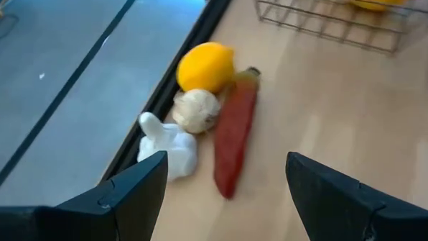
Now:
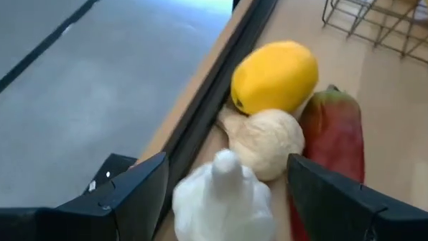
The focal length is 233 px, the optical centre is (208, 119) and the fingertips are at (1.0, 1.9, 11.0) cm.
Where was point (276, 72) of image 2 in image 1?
[198, 64]
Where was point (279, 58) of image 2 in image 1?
[201, 55]
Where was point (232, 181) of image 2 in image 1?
[151, 128]
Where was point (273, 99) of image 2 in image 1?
[198, 82]
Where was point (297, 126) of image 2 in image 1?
[209, 97]
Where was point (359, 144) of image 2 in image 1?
[251, 107]
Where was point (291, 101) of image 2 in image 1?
[210, 82]
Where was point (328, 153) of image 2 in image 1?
[231, 114]
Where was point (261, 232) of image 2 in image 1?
[179, 158]
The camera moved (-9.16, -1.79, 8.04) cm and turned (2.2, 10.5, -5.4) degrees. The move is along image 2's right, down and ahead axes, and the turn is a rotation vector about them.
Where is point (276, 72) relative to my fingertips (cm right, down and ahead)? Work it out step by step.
Same point in image 1: (198, 64)
Lens distortion: small
With the camera's turn undone = (198, 64) rotated by (-2.2, -10.5, 5.4) degrees = (160, 69)
Shift in x = 160 - 276 = -116 px
Pixels from centre = 160 - 208 = -48 px
Depth = (focal length * move right - pixels from centre * move ahead) / shift = (233 * (-9.16) - (-48) * 8.04) / (-116) = (-2134.28 - (-385.92)) / (-116) = -1748.36 / (-116) = 15.1 cm
Right of the camera = (x - centre x) * depth / focal length = (276 - 208) * 15.1 / 233 = 4.4 cm
Down from the camera = (y - centre y) * depth / focal length = (72 - 119) * 15.1 / 233 = -3.0 cm
Offset = (right, down, depth) - fingertips = (4.4, -3.0, 15.1) - (1.0, 1.9, 11.0) = (3.4, -4.9, 4.1) cm
Between the fingers? no
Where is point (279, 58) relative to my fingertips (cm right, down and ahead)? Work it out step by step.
Same point in image 1: (201, 55)
Lens distortion: small
With the camera's turn undone = (201, 55) rotated by (-2.2, -10.5, 5.4) degrees = (164, 61)
Shift in x = 164 - 279 = -115 px
Pixels from centre = 164 - 208 = -44 px
Depth = (focal length * move right - pixels from centre * move ahead) / shift = (233 * (-9.16) - (-44) * 8.04) / (-115) = (-2134.28 - (-353.76)) / (-115) = -1780.52 / (-115) = 15.5 cm
Right of the camera = (x - centre x) * depth / focal length = (279 - 208) * 15.5 / 233 = 4.7 cm
Down from the camera = (y - centre y) * depth / focal length = (58 - 119) * 15.5 / 233 = -4.1 cm
Offset = (right, down, depth) - fingertips = (4.7, -4.1, 15.5) - (1.0, 1.9, 11.0) = (3.7, -6.0, 4.5) cm
Between the fingers? no
